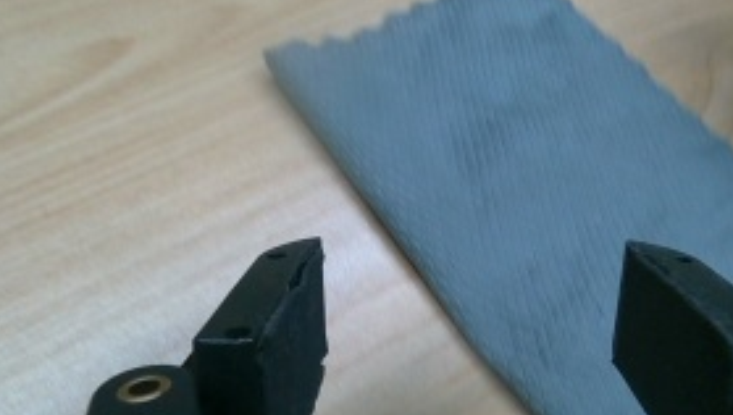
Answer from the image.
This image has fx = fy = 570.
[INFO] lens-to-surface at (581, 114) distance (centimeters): 19.0
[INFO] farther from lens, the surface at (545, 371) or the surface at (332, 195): surface at (332, 195)
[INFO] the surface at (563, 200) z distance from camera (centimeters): 16.9
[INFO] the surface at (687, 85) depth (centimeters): 20.5
